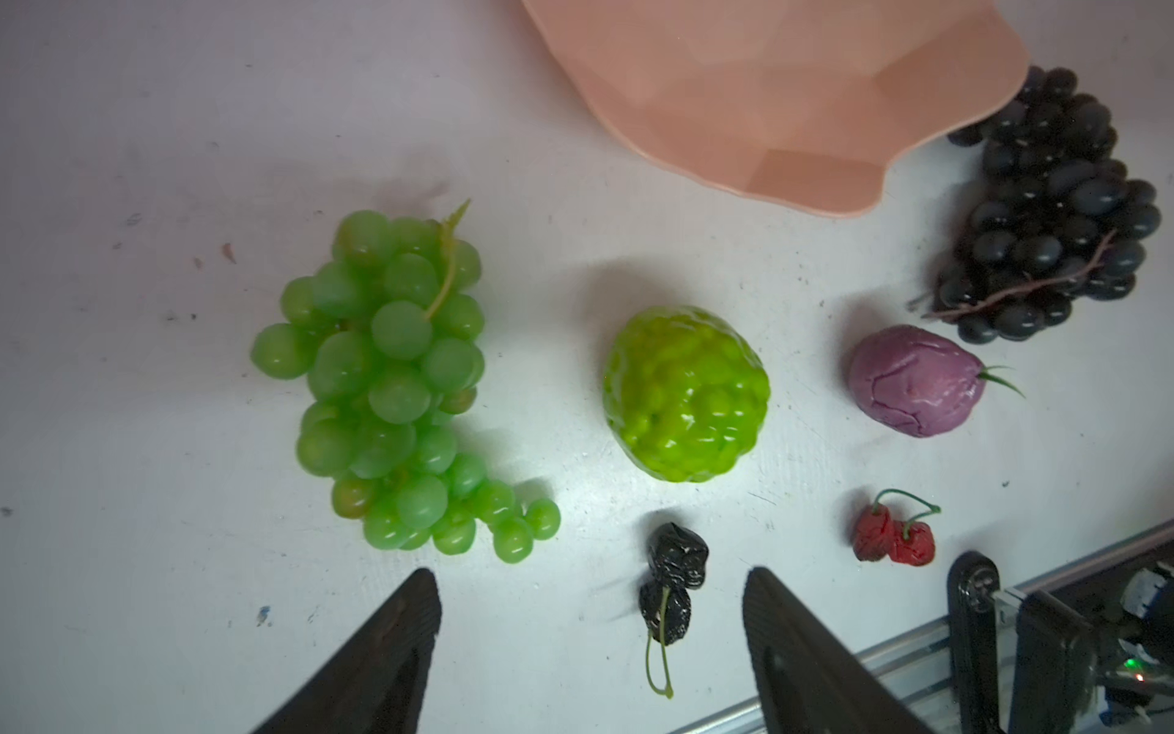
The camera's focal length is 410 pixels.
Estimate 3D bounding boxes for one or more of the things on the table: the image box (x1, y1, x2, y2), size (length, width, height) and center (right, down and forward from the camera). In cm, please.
- green grape bunch: [251, 201, 561, 563]; [14.0, 8.0, 7.0]; [-6.7, 1.9, 16.8] cm
- green bumpy fruit: [604, 306, 770, 482]; [6.5, 5.9, 6.9]; [3.6, 0.8, 18.9] cm
- black grape bunch: [638, 522, 709, 699]; [8.2, 2.9, 2.3]; [4.3, 11.9, 22.8] cm
- black shriveled cherry: [647, 522, 709, 589]; [3.1, 2.5, 2.3]; [4.7, 9.3, 22.6] cm
- black shriveled cherry: [638, 580, 691, 645]; [2.5, 2.5, 2.2]; [4.1, 12.1, 22.8] cm

